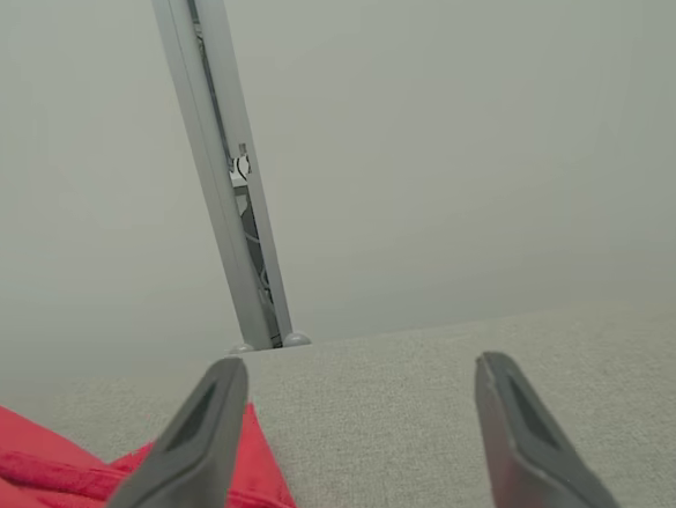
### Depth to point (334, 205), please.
Point (334, 205) appears at a camera distance of 69.8 cm.

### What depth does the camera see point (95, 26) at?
The z-distance from the camera to point (95, 26) is 62.7 cm.

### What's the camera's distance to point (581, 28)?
By my estimate, point (581, 28) is 61.5 cm from the camera.

